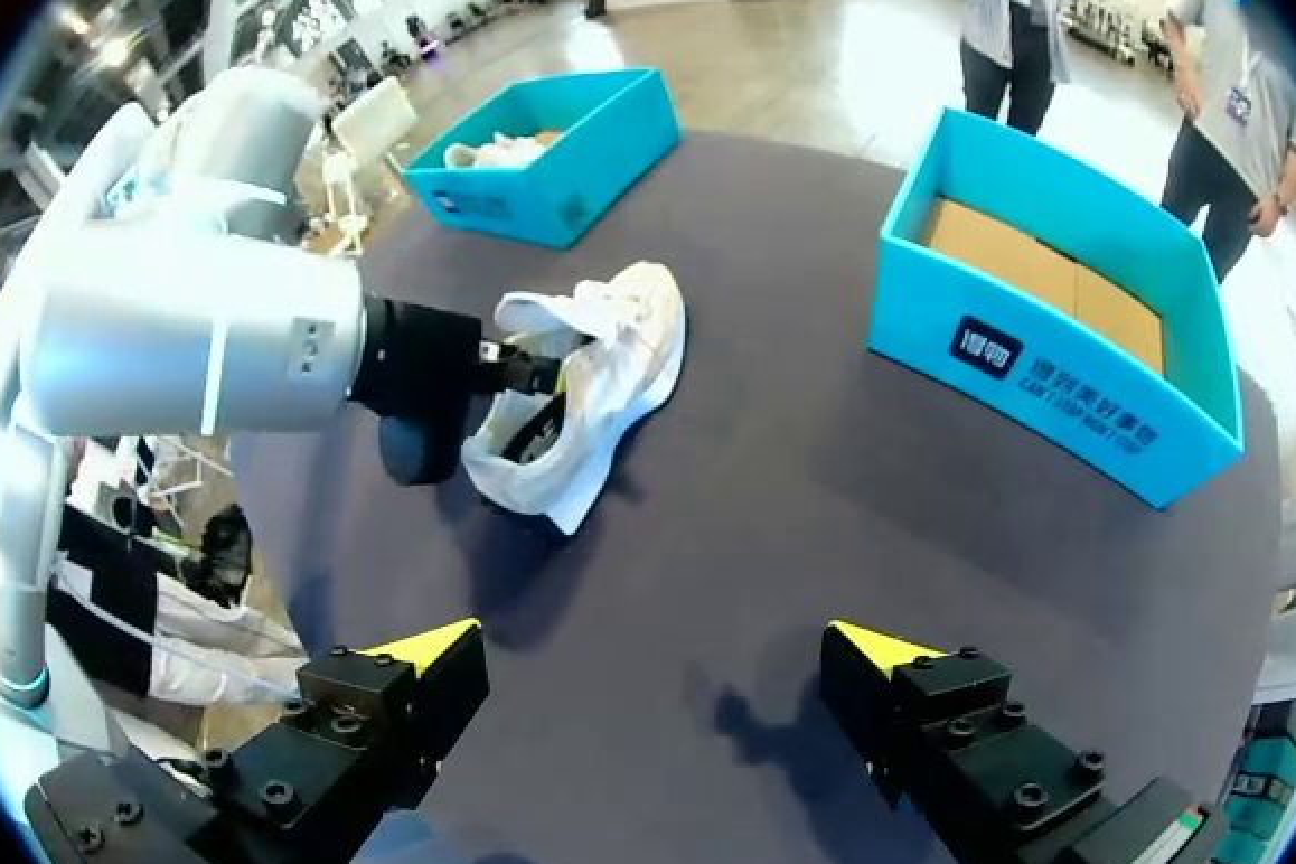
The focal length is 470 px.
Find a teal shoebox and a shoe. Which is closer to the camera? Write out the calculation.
Teal shoebox: pixel (954, 323), depth ≈ 30.9 cm
Shoe: pixel (547, 477), depth ≈ 36.3 cm
Depths: 30.9 < 36.3
Closer: teal shoebox
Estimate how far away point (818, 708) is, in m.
0.307
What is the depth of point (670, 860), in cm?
28.0
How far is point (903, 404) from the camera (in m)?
0.383
